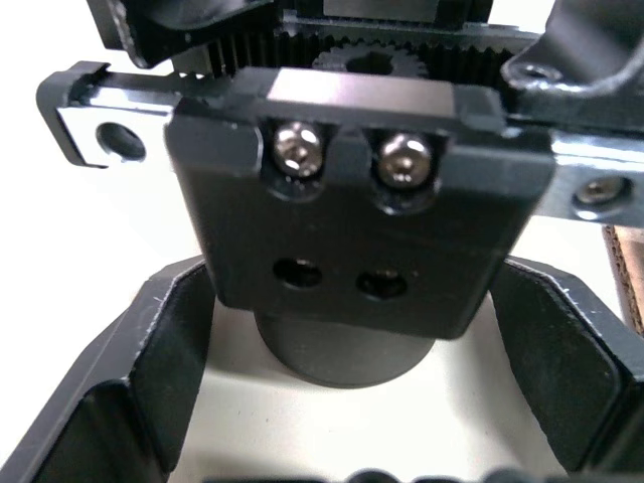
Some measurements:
Operator: the depth at the spot at pixel <50, 270> (cm)? Return JSON.
Robot: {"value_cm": 10.2}
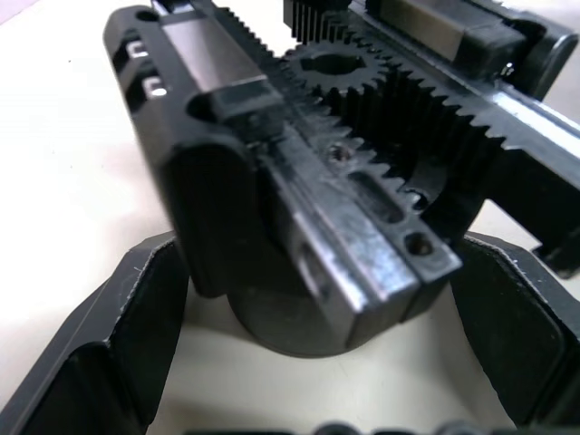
Operator: the depth at the spot at pixel <48, 295> (cm)? Return JSON.
Robot: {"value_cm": 9.1}
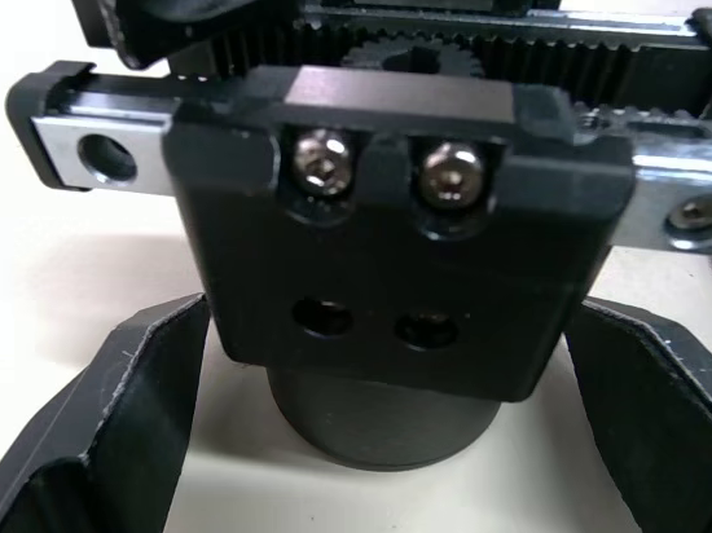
Operator: the depth at the spot at pixel <183, 347> (cm)? Return JSON.
Robot: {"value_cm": 8.2}
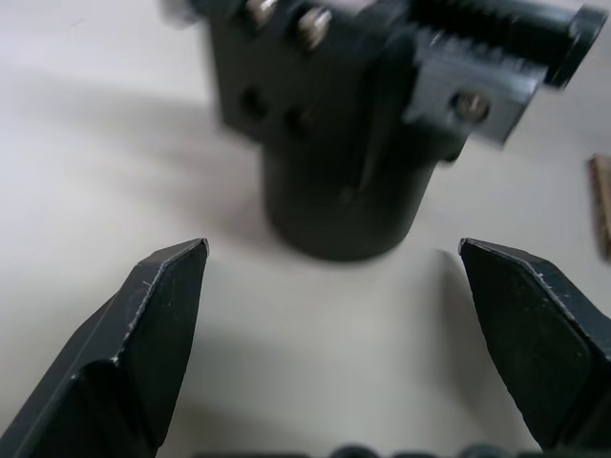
Operator: the depth at the spot at pixel <525, 401> (cm)? Return JSON.
Robot: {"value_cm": 7.2}
